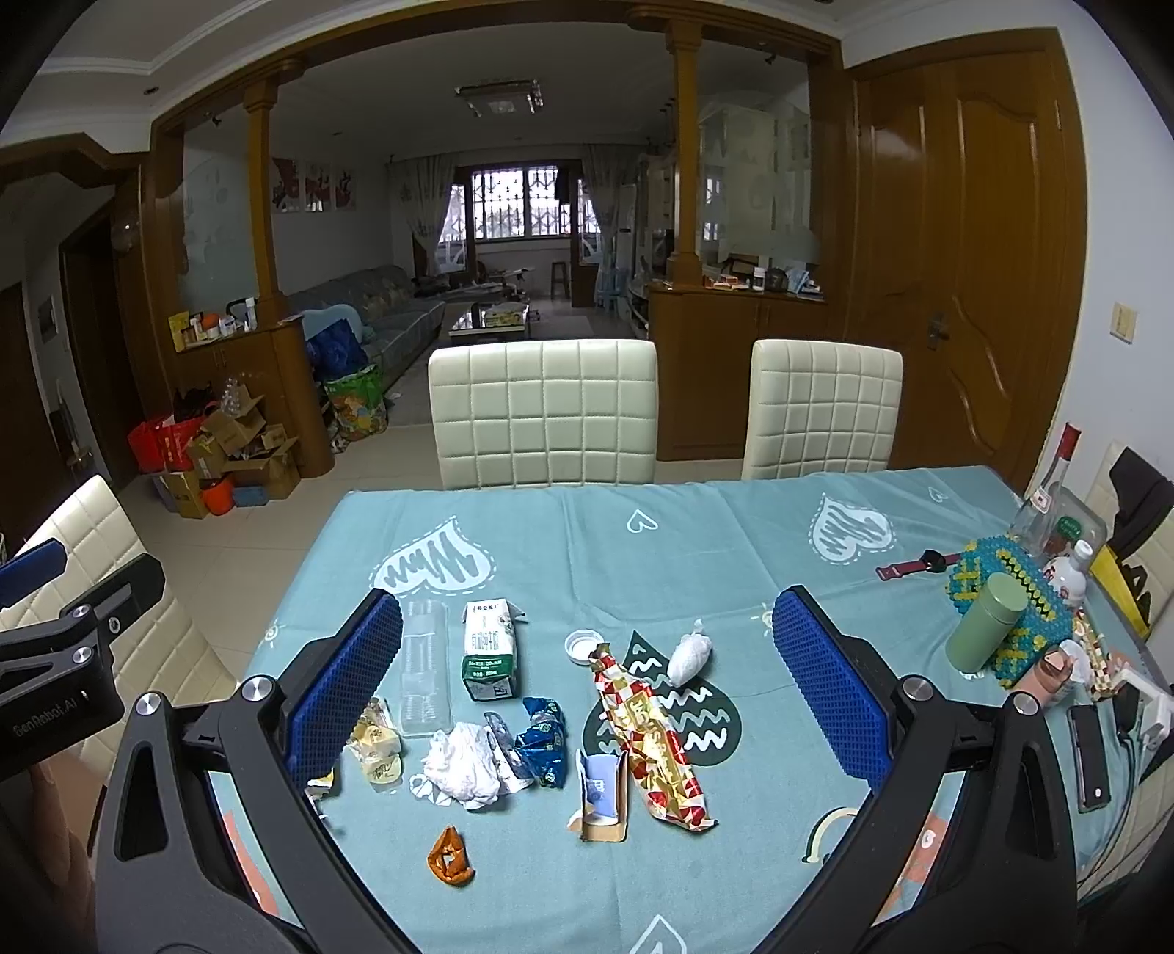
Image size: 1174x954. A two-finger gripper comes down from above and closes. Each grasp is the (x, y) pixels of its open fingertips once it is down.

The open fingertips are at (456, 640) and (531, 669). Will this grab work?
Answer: Yes

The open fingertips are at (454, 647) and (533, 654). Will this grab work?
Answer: Yes

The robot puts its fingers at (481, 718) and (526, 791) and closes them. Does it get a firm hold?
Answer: Yes

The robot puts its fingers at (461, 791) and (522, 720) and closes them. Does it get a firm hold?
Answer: No

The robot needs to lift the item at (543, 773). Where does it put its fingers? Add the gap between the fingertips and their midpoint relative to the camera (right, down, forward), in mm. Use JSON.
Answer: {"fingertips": [[475, 718], [528, 792]], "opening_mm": 89, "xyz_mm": [-74, 244, 332]}

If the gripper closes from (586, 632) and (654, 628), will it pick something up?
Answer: No

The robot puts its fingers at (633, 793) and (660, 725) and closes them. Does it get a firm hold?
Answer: No

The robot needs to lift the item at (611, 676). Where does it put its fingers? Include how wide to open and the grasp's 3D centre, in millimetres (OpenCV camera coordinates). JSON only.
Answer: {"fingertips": [[596, 727], [679, 721]], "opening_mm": 76, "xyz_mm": [47, 229, 362]}

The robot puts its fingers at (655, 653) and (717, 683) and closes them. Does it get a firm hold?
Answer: Yes

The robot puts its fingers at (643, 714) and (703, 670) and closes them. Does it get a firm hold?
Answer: No

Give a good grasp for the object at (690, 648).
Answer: [[663, 660], [710, 678]]

